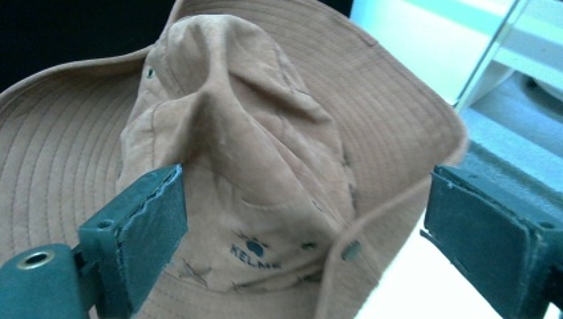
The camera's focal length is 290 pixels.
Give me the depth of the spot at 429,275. 39.9 cm
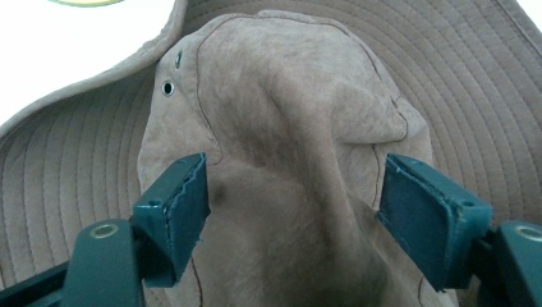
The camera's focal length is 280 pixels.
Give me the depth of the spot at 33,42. 23.8 cm
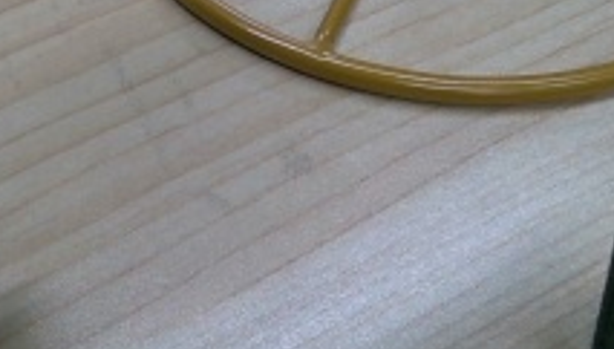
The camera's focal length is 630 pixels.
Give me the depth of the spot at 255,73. 16.8 cm
